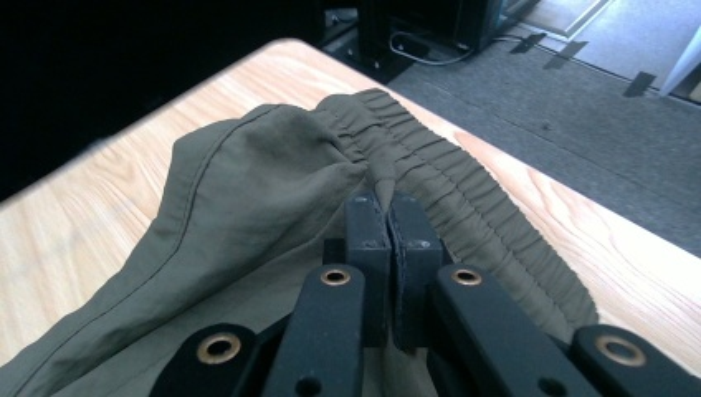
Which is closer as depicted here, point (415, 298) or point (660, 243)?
point (415, 298)

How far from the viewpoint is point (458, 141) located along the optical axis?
255 millimetres

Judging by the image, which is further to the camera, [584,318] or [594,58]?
[594,58]

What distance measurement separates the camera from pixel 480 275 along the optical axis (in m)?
0.071

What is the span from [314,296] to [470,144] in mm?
215

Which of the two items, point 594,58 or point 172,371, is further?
point 594,58

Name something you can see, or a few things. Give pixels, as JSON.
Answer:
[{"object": "elastic waistband", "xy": [389, 157]}]

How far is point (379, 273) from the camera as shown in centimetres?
8.0

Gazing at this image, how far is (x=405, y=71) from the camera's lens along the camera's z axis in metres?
1.312

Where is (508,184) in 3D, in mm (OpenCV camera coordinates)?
(101, -9, 229)

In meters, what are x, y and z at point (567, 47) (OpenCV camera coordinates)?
(0.783, -0.542, 1.281)

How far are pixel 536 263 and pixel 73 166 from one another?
1.106 ft

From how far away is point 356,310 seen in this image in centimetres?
6.1

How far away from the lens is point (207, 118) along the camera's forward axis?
300 millimetres

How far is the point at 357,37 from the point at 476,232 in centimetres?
144.5

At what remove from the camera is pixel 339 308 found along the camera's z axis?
62mm

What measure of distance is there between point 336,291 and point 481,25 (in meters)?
1.289

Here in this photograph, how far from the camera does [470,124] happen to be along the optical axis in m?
1.131
